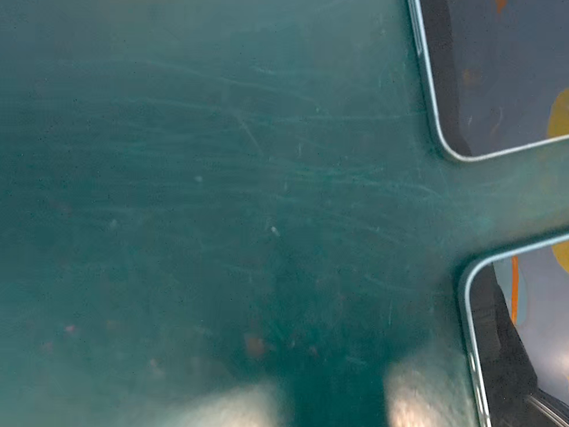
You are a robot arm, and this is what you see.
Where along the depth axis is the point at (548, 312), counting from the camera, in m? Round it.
0.12 m
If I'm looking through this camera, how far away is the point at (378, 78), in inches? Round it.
5 in
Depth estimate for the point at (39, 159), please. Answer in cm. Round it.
13 cm
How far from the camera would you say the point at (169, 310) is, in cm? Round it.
13 cm
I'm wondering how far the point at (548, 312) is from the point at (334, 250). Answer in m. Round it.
0.08 m
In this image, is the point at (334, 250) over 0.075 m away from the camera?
Yep
